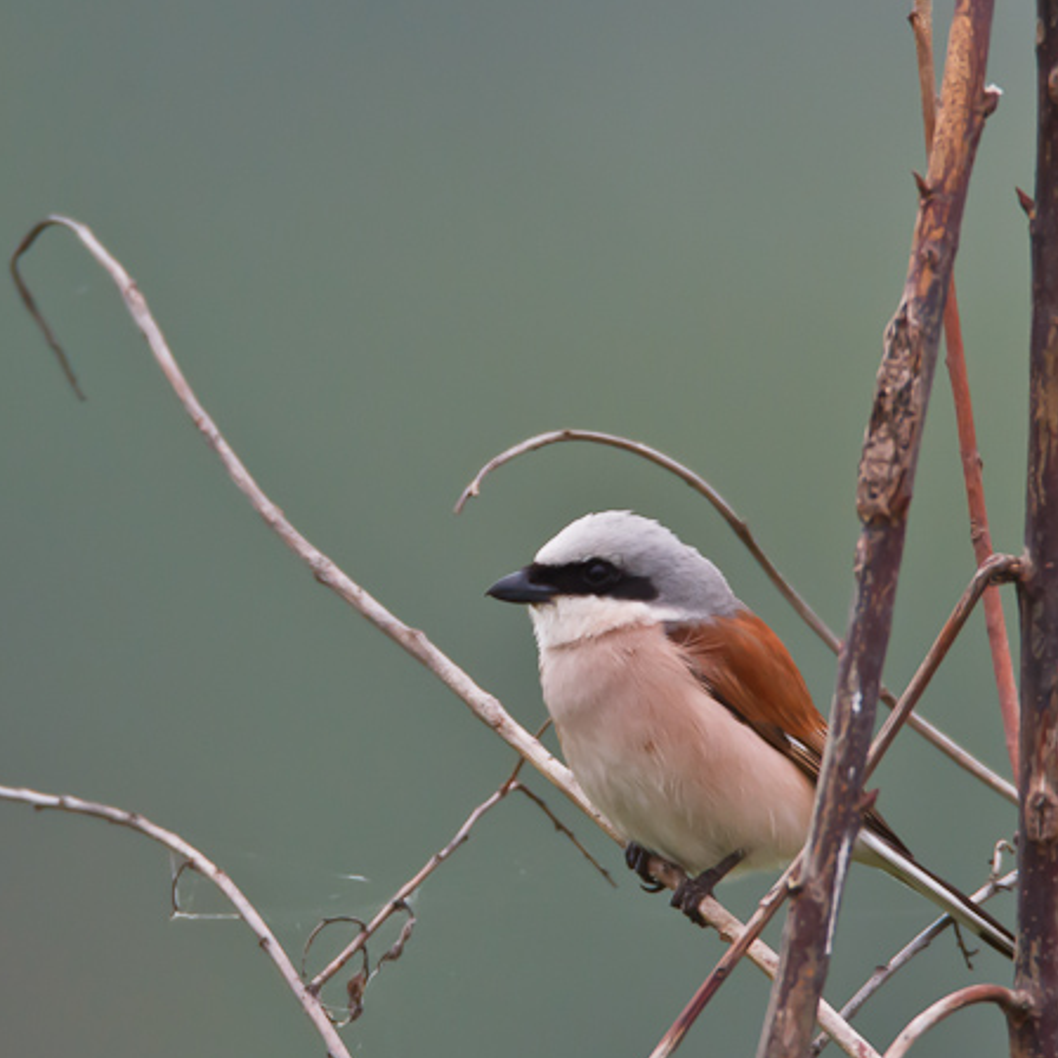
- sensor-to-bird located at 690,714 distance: 0.55 metres.
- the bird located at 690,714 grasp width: 0.07 metres.
